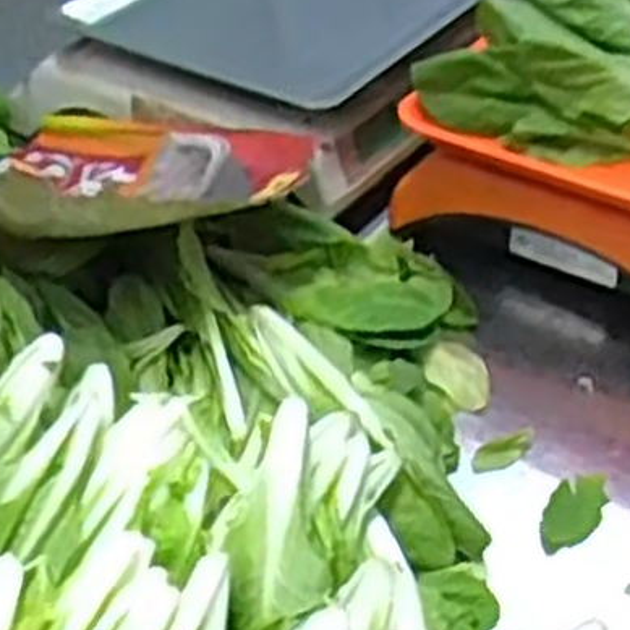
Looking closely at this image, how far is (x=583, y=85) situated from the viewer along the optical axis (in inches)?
29.00

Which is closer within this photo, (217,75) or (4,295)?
(4,295)

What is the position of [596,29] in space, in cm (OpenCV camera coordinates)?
(17.4, -17.5, 76.5)

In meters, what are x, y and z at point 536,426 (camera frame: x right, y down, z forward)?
(0.133, 0.067, 0.727)

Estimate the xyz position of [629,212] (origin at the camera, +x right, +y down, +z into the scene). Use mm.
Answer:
(191, -62, 743)

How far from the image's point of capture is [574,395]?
2.483ft

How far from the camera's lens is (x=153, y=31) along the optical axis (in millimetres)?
904

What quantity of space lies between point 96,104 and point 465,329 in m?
0.315

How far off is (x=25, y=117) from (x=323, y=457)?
45.5cm

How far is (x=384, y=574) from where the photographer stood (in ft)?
1.911

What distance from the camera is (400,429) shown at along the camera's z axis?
2.164ft

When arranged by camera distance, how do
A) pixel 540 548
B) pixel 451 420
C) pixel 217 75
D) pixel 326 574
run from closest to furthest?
pixel 326 574
pixel 540 548
pixel 451 420
pixel 217 75

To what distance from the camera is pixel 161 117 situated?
0.867 meters

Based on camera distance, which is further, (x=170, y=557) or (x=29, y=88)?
(x=29, y=88)

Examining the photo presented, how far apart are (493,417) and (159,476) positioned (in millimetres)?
230

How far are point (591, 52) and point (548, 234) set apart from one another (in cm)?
11.9

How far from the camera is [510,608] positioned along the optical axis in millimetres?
626

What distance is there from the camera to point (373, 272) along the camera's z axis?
0.790m

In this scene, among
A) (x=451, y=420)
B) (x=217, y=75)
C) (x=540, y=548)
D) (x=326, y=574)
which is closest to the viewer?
(x=326, y=574)

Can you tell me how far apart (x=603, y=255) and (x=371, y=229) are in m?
0.168

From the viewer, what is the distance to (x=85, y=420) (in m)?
0.610

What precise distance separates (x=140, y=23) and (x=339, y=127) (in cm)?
17.4

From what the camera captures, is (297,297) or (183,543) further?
(297,297)
